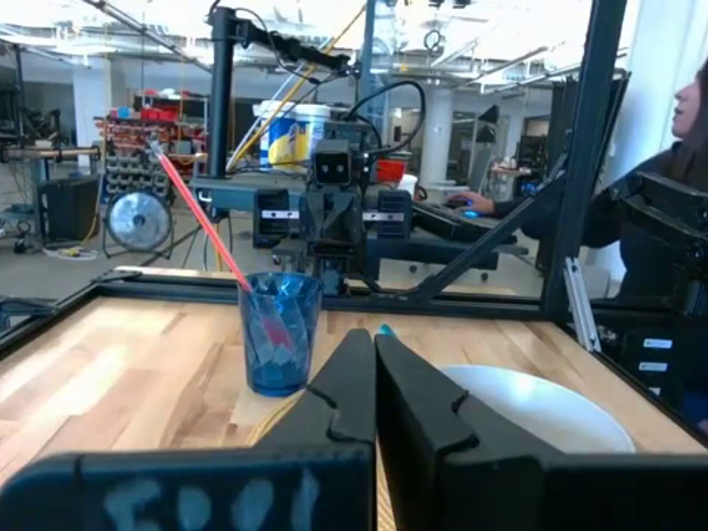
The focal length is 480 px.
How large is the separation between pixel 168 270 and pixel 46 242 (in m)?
3.326

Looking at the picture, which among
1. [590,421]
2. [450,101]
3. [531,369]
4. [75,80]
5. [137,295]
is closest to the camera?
[590,421]

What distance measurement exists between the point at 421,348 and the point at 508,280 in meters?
0.303

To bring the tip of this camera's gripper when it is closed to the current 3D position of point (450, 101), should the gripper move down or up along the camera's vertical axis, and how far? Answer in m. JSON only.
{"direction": "up", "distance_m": 1.214}

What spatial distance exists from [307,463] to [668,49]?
322.7cm

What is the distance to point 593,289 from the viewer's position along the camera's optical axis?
67.9 cm

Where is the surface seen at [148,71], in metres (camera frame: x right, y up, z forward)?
(-1.675, 1.577, 3.811)

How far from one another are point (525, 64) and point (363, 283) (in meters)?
3.543

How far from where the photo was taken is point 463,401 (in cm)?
7.2

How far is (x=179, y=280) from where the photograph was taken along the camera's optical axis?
0.645 meters

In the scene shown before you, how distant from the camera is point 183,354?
46.6 cm

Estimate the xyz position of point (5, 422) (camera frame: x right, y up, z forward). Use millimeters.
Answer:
(-271, -122, 355)

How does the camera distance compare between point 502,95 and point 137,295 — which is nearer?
point 137,295

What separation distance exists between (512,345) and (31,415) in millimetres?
463

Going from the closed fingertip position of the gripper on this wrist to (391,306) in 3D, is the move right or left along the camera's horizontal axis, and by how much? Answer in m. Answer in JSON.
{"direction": "right", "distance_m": 0.042}

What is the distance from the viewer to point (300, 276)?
0.457 meters

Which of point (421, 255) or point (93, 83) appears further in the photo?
point (93, 83)

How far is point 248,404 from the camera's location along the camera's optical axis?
398mm

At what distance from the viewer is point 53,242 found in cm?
336.6

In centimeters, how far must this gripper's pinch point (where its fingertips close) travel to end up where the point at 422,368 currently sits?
2.5

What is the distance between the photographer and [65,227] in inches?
133.78

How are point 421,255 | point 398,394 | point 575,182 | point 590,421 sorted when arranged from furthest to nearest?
point 421,255, point 575,182, point 590,421, point 398,394

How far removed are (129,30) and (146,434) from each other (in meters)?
4.176

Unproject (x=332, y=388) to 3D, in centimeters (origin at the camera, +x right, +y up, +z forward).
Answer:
(-0.3, -2.0, 7.5)

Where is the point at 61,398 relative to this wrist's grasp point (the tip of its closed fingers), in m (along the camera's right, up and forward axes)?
(-0.251, -0.092, 0.277)

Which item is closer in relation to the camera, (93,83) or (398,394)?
(398,394)

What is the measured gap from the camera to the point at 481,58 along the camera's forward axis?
11.916 feet
